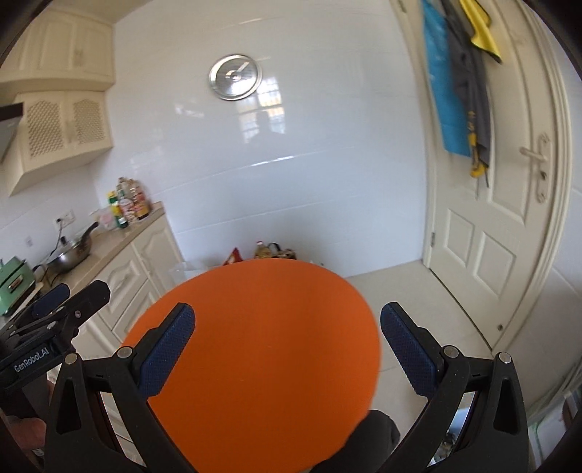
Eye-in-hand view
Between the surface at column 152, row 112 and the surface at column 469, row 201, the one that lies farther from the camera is the surface at column 152, row 112.
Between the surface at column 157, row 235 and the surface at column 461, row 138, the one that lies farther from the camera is the surface at column 157, row 235.
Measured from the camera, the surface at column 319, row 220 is 1342 millimetres away.
